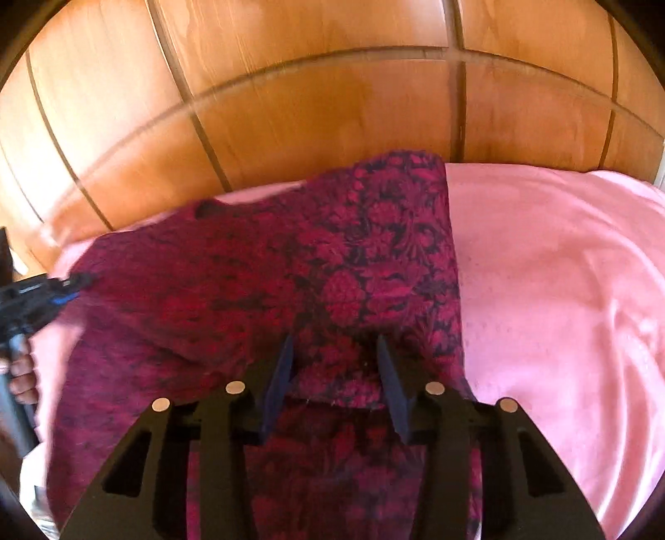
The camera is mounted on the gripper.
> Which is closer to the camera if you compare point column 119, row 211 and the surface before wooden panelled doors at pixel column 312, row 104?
The surface before wooden panelled doors at pixel column 312, row 104
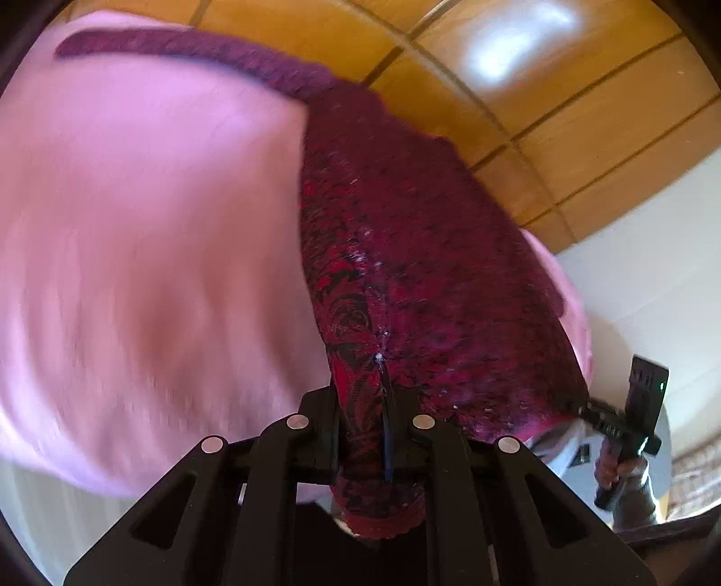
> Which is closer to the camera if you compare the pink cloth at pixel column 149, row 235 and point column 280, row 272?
The pink cloth at pixel column 149, row 235
